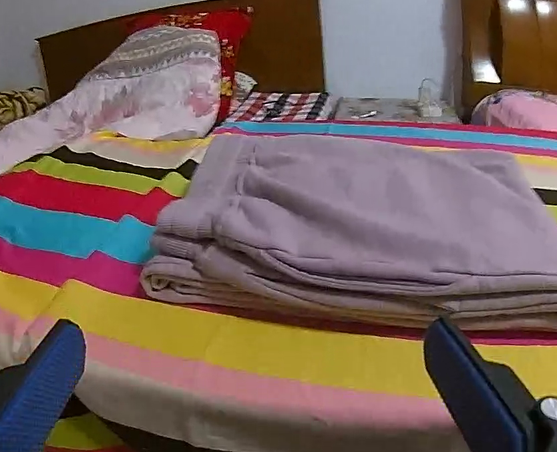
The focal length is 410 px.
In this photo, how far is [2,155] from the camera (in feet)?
3.523

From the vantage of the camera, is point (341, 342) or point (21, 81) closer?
point (341, 342)

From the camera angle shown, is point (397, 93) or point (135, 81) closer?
point (135, 81)

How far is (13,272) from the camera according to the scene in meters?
0.348

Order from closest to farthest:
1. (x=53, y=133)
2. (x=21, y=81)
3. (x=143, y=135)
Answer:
(x=143, y=135) < (x=53, y=133) < (x=21, y=81)

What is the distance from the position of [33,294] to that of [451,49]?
5.718 ft

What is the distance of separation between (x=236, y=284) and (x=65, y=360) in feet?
0.564

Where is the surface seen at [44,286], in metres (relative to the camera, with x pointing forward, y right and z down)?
(0.327, -0.210, 0.056)

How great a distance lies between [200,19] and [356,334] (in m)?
1.583

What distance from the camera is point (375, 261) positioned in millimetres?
245

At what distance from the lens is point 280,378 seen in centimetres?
22.7

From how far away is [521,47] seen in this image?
129.4 centimetres

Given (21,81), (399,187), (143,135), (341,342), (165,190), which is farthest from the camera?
(21,81)

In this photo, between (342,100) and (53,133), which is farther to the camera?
(342,100)

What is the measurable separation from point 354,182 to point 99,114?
131.8 cm

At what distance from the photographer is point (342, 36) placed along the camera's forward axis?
159.9cm

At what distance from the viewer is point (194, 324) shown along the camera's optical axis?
26.8 cm

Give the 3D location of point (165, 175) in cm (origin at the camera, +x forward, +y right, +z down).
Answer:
(51.3, -14.4, -6.4)

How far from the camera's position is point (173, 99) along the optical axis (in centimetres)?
124.6

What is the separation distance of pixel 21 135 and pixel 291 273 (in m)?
1.351

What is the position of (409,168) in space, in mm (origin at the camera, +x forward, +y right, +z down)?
(347, 115, -49)

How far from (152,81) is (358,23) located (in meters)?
0.882

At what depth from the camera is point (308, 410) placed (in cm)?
21.3
